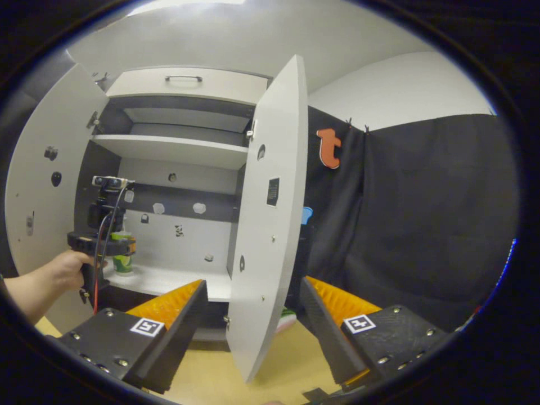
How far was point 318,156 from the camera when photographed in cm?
99.4

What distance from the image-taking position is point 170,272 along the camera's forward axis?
57.3 cm

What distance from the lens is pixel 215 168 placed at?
0.705 metres

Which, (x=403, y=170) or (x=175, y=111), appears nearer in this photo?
(x=175, y=111)

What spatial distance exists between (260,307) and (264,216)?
168 mm

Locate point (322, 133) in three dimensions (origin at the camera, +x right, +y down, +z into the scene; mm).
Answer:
(329, -480, 1010)

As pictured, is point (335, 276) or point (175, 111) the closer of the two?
point (175, 111)

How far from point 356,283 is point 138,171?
4.720ft

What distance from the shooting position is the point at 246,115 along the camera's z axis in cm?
53.3

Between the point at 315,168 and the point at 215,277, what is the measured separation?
810 millimetres

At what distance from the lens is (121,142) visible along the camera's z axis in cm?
36.2

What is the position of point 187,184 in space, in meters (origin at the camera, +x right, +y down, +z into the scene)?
(-0.330, -0.085, 0.664)

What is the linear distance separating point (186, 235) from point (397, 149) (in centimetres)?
137.5

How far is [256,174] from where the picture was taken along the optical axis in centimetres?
36.4

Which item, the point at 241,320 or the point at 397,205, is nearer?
the point at 241,320

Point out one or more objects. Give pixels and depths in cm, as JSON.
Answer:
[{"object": "bottle", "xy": [121, 260], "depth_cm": 36.9}]

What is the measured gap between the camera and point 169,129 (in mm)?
619

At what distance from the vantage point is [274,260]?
22.3cm
